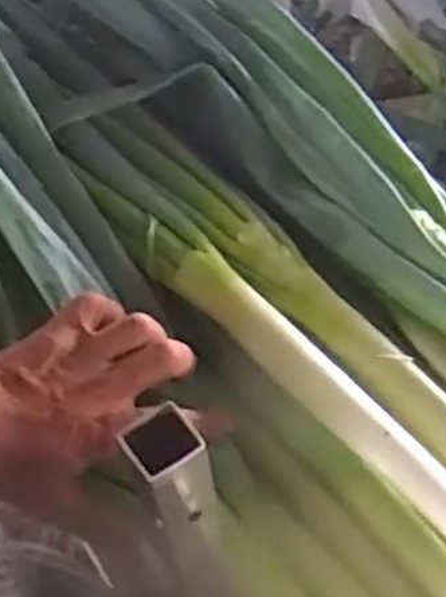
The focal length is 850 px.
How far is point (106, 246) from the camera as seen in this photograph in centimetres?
55.4

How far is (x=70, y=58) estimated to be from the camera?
2.091 ft

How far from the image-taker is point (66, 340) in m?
0.479

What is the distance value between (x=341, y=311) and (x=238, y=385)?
7.8 centimetres

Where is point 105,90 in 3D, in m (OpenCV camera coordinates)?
(-0.089, -0.157, 0.628)

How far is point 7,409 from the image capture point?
45.8 centimetres

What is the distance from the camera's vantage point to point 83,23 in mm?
668

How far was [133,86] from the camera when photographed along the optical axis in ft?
2.053

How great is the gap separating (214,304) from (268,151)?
0.126 meters

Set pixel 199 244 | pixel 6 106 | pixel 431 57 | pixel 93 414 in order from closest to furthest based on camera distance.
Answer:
pixel 93 414
pixel 199 244
pixel 6 106
pixel 431 57

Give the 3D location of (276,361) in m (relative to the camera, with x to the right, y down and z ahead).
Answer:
(0.031, 0.036, 0.503)

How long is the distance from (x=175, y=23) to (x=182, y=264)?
217 mm

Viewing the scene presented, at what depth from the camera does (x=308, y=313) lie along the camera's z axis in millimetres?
527

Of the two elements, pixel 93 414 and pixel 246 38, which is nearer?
pixel 93 414

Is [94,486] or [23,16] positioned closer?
[94,486]

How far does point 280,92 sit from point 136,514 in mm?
299

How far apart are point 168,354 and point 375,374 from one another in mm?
125

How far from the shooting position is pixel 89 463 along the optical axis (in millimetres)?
471

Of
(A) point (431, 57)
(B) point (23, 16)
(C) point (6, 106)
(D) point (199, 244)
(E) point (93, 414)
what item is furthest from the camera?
(A) point (431, 57)

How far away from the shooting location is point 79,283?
50.9 cm

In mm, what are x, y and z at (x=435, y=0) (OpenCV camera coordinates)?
(258, -360, 995)

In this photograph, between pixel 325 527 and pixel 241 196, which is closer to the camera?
pixel 325 527

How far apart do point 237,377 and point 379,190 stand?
15.6 centimetres
